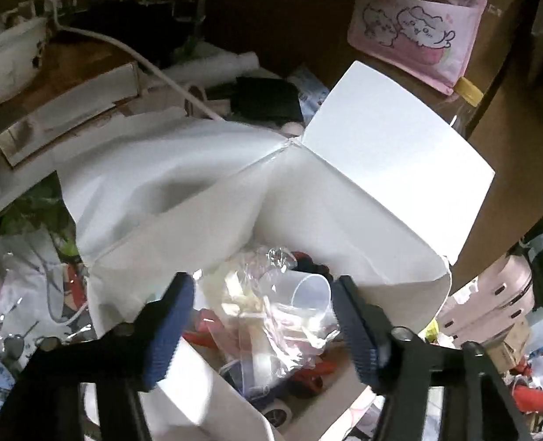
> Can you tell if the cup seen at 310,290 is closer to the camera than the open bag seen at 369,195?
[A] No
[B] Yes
A
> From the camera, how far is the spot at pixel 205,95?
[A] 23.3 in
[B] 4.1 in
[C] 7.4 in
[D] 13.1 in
D
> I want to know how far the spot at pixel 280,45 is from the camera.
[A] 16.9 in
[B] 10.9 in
A
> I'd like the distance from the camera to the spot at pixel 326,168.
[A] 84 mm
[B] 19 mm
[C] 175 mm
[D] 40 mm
C
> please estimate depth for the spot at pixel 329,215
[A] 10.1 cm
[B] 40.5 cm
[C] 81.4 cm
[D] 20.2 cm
D
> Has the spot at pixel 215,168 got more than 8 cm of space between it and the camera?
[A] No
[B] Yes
B
